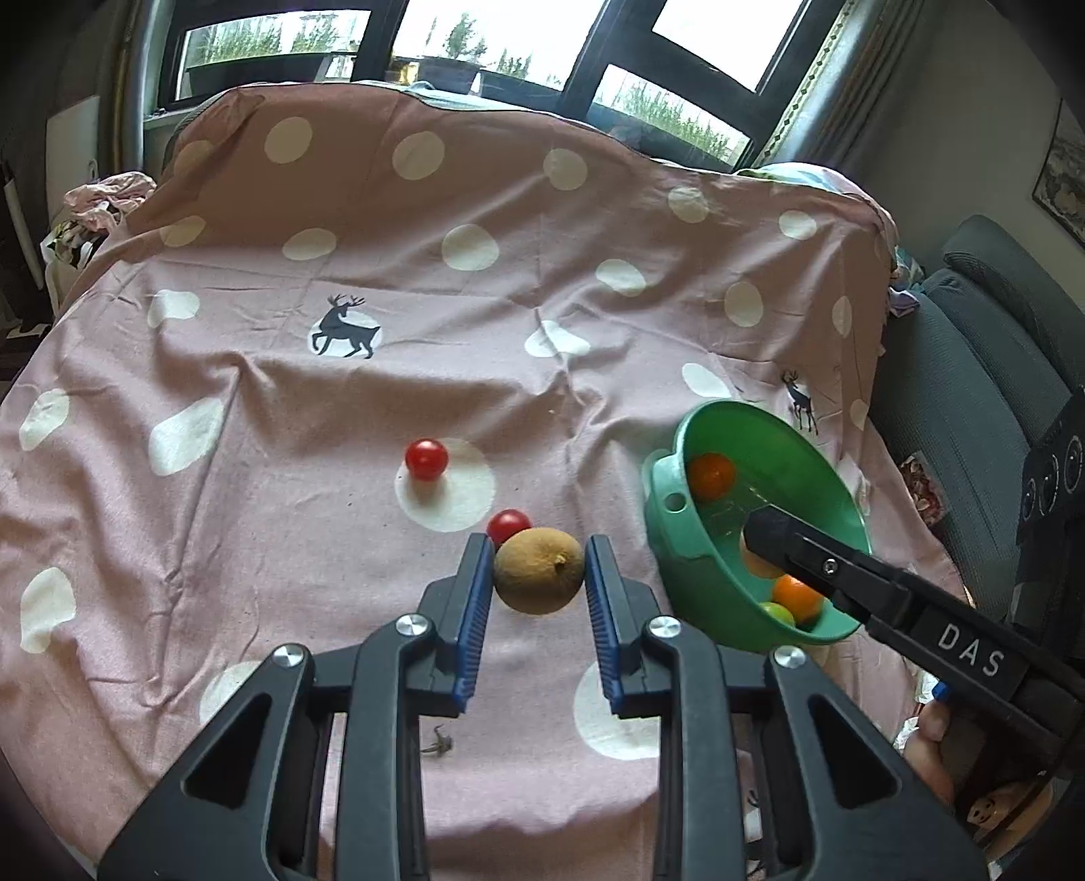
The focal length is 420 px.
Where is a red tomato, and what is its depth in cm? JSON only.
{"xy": [427, 457], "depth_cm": 26.1}
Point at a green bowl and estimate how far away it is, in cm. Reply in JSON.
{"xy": [713, 591], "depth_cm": 21.2}
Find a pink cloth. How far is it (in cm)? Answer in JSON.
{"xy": [209, 500], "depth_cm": 18.3}
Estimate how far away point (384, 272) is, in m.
0.396
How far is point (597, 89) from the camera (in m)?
0.861
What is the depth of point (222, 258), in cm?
33.7
